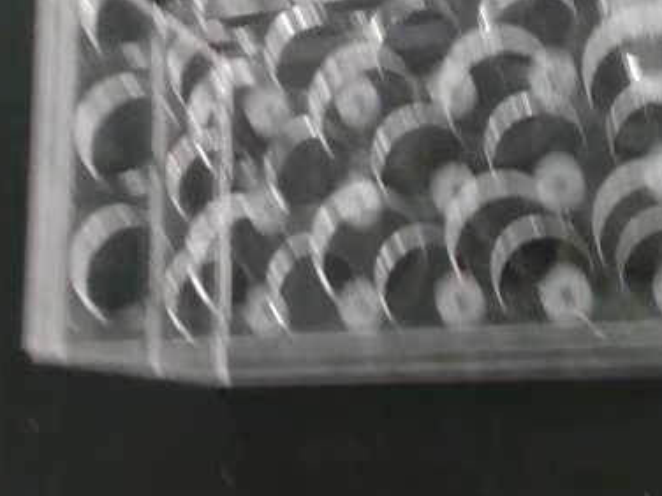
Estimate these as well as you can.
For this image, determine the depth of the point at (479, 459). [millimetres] 240 millimetres
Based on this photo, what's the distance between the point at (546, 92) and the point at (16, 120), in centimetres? 14.7 centimetres
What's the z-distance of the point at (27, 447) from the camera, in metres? 0.280 metres
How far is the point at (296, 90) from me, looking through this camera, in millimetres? 264 millimetres
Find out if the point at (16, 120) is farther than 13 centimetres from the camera yes
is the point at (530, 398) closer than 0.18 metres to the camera no
